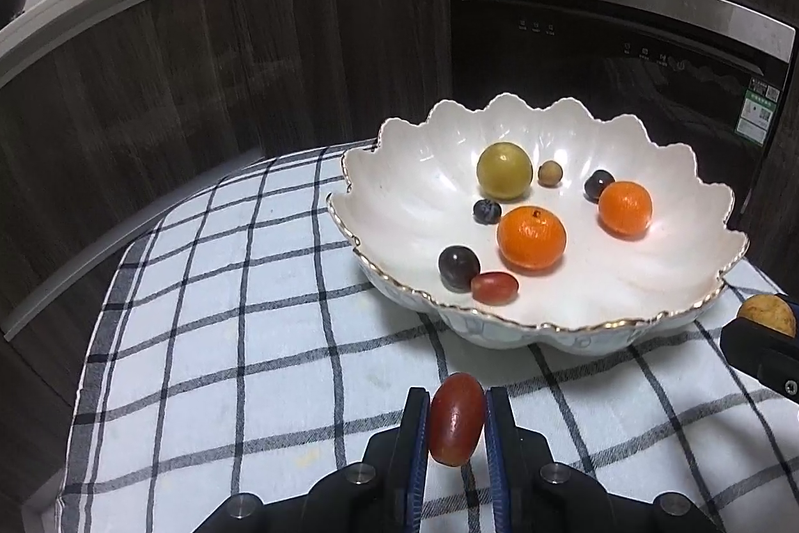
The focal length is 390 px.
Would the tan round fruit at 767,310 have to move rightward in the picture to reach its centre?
no
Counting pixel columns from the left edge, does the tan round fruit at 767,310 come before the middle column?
no
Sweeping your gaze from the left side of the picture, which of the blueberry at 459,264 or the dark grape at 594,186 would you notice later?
the dark grape
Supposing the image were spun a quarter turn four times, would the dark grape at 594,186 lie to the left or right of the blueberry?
right
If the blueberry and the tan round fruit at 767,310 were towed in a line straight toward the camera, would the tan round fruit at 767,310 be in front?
yes
